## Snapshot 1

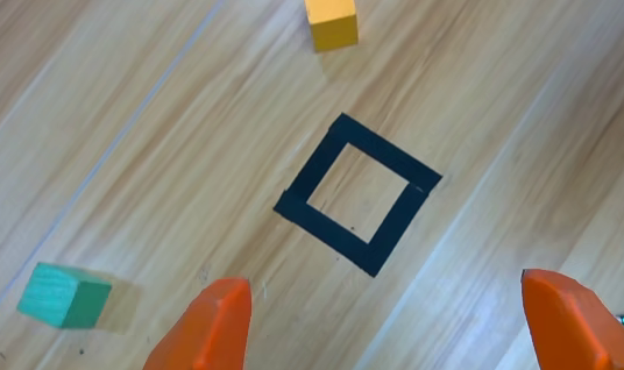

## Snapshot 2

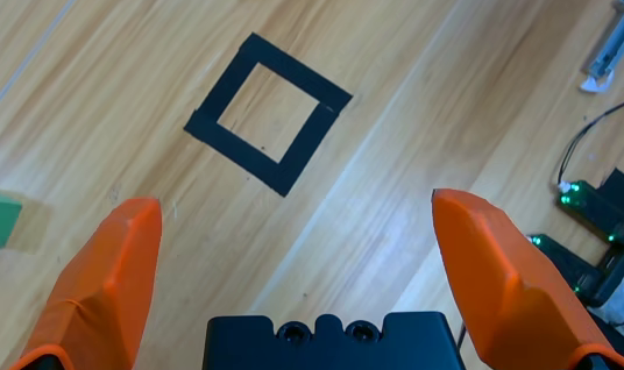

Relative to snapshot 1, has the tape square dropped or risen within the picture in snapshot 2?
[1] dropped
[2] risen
2
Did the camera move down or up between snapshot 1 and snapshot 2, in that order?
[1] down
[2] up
1
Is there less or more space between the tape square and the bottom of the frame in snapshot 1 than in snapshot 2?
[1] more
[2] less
2
